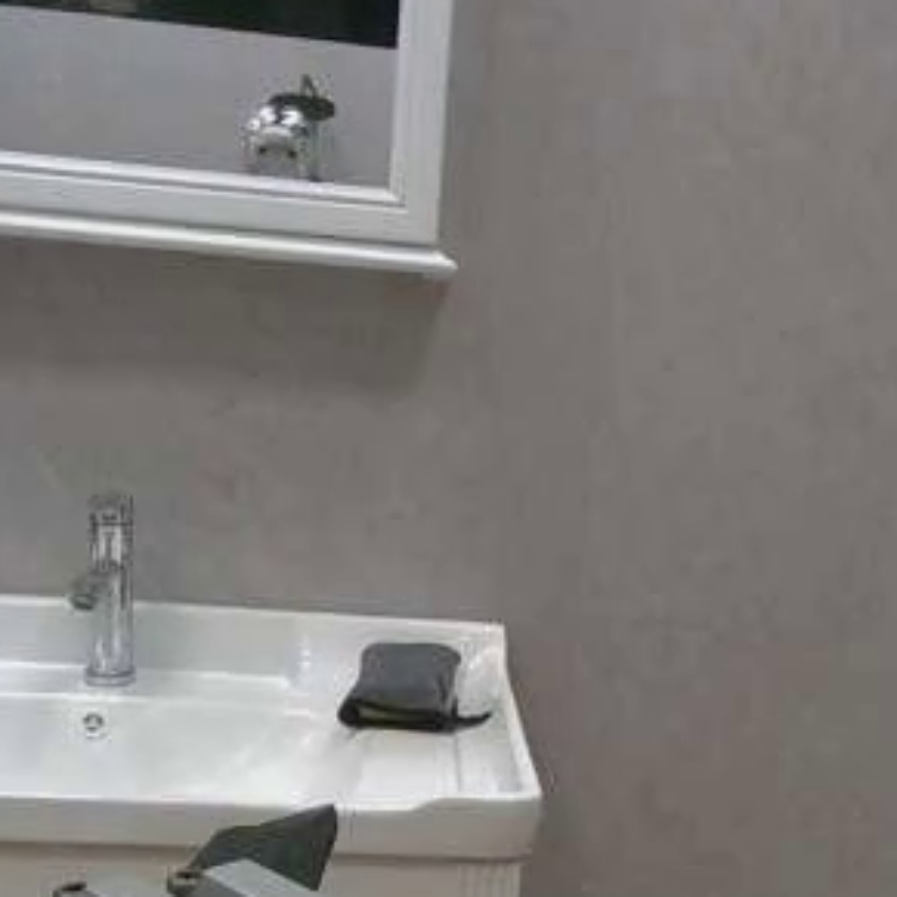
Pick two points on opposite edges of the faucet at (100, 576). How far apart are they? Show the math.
True size ≈ 19.7 cm
Opposite edges: (99, 496), (103, 685)
Size in pixels = √((103 - 99)² + (685 - 496)²) = 189 px
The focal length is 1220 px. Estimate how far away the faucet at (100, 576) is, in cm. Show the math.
Distance = focal length × true size / size in pixels = 1220 × 19.7 / 189 = 127.2 cm
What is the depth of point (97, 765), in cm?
118.7
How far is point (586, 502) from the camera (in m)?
1.365
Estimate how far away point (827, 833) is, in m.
1.471
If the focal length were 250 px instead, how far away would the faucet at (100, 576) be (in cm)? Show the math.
Distance = focal length × true size / size in pixels = 250 × 19.7 / 189 = 26.1 cm
